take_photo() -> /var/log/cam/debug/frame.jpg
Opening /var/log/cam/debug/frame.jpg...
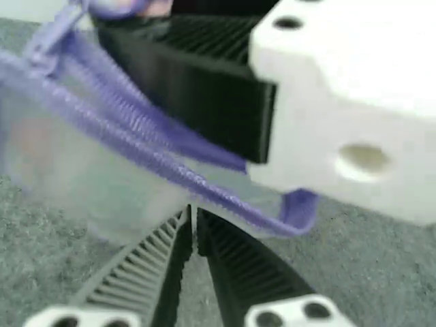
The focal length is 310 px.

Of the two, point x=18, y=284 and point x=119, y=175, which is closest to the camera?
Point x=18, y=284
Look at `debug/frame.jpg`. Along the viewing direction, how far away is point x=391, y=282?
38.9 cm
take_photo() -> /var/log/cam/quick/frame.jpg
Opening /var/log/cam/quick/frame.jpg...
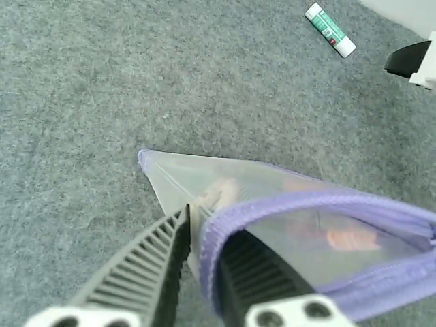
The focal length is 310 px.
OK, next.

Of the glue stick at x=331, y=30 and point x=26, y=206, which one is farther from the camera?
The glue stick at x=331, y=30
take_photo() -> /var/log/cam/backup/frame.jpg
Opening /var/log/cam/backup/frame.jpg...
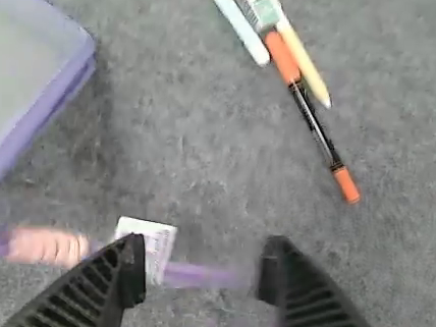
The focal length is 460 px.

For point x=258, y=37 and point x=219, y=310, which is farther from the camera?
Point x=258, y=37
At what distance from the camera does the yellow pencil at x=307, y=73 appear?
36.9 cm
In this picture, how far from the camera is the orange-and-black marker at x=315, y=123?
36.4 cm
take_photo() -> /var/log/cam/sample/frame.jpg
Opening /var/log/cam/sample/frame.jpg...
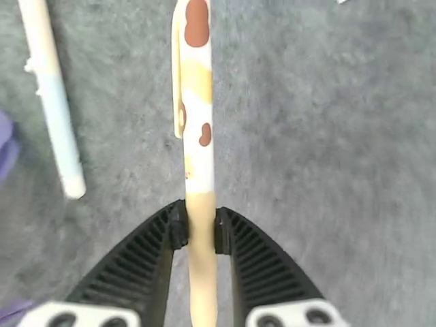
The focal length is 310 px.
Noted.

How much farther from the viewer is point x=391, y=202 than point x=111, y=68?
3.2 cm
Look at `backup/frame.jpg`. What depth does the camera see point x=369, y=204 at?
36.0 cm
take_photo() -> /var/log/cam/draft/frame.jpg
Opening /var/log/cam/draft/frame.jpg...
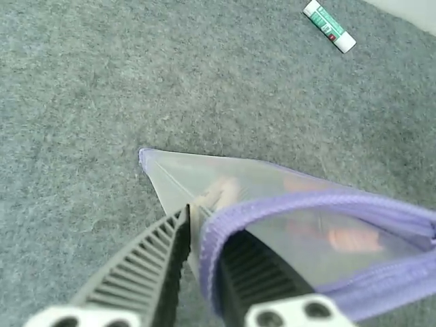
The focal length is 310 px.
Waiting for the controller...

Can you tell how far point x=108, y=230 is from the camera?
23.6 cm
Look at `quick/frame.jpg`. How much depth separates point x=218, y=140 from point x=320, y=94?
5.1 cm
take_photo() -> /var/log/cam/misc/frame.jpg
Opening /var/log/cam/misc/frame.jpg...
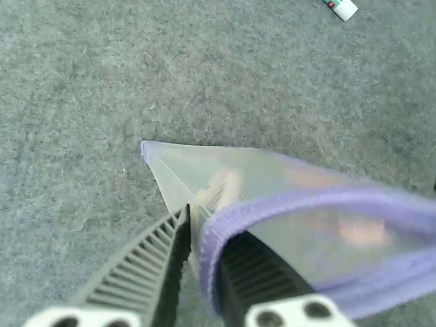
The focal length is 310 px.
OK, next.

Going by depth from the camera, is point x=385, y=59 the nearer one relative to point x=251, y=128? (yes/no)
No
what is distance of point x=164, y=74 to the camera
26.9 cm
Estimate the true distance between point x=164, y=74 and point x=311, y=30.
15.7 cm
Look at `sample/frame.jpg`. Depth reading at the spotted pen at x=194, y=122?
12.2 cm
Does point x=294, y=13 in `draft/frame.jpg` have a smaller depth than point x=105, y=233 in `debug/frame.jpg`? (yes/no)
No
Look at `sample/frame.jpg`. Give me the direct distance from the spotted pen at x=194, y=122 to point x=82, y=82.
10.2 cm
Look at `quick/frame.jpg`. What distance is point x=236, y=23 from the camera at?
31.4 cm
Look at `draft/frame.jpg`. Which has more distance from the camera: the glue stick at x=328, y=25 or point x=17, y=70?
The glue stick at x=328, y=25
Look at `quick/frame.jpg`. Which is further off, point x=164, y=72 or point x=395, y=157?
Point x=395, y=157
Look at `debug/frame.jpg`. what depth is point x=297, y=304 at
7.4 cm
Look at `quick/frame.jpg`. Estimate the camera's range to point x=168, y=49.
28.5 cm
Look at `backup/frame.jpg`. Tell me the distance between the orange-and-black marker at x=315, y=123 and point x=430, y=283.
14.4 cm
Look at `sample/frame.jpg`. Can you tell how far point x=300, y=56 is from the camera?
19.5 cm
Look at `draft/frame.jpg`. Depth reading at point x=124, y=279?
9.2 cm
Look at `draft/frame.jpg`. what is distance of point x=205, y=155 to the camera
27.9 cm
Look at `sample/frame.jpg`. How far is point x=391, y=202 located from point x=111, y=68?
20.7 cm
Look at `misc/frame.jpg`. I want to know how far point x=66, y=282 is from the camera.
23.2 cm
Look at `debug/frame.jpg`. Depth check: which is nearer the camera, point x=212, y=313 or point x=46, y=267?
Point x=46, y=267
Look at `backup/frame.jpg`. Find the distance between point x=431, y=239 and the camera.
36.5 cm
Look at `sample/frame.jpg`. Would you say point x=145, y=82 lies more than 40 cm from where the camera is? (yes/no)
No
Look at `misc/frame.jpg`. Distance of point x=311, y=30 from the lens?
31.2 cm
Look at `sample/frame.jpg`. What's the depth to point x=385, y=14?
19.3 cm
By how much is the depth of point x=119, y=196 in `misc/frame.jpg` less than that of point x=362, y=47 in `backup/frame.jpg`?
14.7 cm
